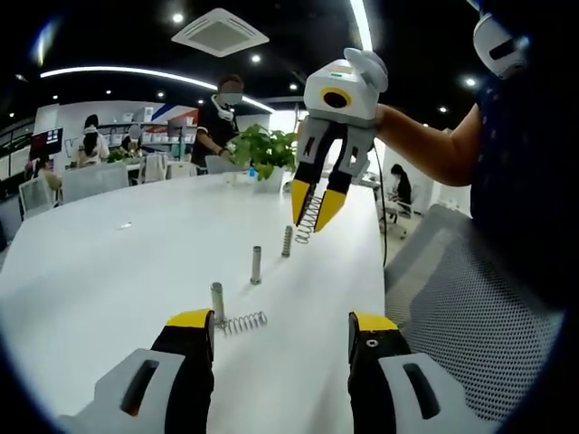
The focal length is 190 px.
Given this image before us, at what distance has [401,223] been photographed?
3302 mm

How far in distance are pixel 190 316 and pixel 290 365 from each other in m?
0.12

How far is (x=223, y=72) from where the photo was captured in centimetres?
313.5

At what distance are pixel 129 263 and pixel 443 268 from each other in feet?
1.61

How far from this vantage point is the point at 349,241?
450 millimetres

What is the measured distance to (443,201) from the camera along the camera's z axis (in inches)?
115.12

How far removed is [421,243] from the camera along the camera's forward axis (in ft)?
0.92

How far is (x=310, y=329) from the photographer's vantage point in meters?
0.20

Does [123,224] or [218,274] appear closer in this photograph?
[218,274]

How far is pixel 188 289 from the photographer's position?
0.23 meters

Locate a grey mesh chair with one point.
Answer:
(469, 298)

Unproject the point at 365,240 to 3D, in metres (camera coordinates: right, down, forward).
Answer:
(0.210, 0.044, 0.470)

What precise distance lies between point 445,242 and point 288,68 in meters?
4.31

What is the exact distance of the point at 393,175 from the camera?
124.43 inches

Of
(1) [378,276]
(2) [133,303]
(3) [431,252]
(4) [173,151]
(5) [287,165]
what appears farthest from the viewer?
(4) [173,151]

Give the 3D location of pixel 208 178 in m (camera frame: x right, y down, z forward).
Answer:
(-0.508, -0.300, 1.163)

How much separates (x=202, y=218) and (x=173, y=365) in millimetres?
476

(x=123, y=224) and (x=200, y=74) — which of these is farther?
(x=200, y=74)
